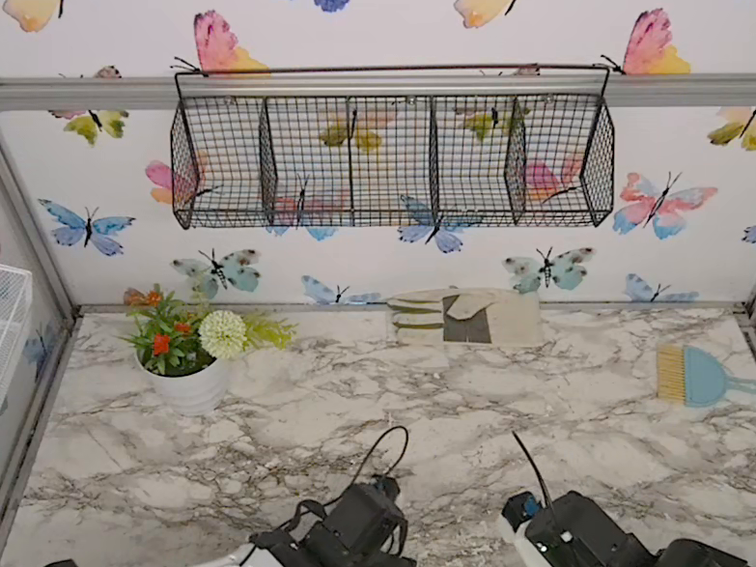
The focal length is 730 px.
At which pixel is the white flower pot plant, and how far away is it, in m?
(182, 348), 0.987 m
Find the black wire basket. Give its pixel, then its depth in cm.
(272, 145), 99.4 cm
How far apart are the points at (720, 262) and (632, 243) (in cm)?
15.4
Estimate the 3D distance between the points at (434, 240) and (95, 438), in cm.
60.5
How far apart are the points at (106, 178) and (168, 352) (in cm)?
29.2
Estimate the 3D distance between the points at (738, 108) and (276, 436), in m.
0.793
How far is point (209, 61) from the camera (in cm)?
94.3
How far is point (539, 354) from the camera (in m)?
1.180
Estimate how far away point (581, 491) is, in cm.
101.1
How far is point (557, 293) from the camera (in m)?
1.261
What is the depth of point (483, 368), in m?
1.160
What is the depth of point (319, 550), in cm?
69.5
